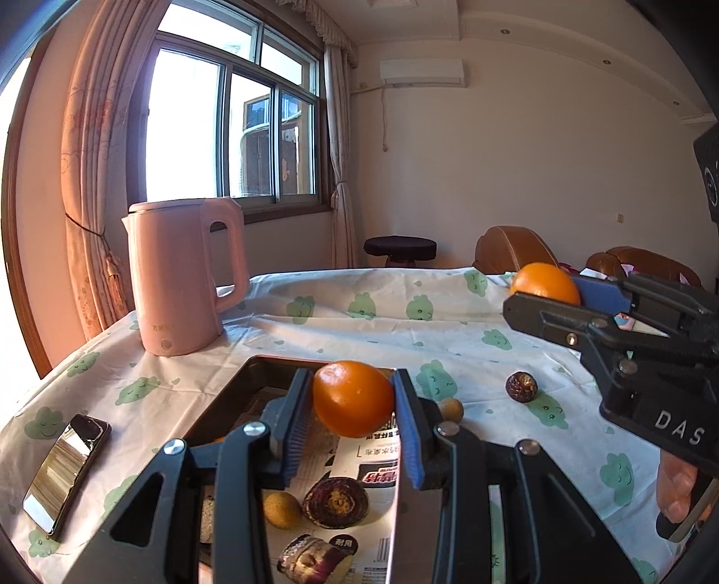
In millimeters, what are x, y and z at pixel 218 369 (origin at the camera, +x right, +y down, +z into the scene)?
(-165, 77, 306)

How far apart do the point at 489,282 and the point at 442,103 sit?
2424mm

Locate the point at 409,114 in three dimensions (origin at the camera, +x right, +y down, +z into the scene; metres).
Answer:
(0.535, -1.802, 2.069)

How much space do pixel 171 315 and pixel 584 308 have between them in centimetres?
41.2

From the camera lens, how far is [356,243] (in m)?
2.472

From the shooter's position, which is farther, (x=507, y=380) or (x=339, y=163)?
(x=339, y=163)

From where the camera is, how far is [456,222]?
2.315 metres

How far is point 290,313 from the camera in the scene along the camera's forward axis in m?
0.421

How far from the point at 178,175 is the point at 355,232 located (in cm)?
167.1

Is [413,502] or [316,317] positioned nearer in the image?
[413,502]

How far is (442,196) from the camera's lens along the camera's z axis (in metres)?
2.269

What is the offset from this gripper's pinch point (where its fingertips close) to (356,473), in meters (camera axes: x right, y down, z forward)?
(0.003, 0.091, 0.050)

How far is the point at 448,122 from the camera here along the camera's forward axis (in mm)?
1979

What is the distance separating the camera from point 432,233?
95.83 inches

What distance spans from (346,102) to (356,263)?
60.85 inches

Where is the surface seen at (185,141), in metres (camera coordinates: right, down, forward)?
(-0.817, -0.817, 0.982)

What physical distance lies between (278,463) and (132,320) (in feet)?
1.608

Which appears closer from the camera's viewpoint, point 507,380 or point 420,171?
point 507,380

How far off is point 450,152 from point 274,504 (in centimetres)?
265.4

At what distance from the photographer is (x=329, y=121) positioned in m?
1.936

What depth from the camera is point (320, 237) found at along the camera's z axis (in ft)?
7.328

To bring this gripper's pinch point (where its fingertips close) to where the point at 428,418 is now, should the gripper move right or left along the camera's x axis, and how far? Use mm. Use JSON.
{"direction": "right", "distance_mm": 27}

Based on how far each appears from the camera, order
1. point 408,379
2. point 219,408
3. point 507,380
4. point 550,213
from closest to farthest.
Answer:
point 408,379 → point 219,408 → point 507,380 → point 550,213

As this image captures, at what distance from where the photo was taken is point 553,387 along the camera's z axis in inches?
9.82

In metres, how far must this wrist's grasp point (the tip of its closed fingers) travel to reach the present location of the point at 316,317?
0.290

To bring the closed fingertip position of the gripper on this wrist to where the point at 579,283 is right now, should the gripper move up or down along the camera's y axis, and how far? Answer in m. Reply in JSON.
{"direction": "up", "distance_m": 0.047}

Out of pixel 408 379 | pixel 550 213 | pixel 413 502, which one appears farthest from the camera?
pixel 550 213
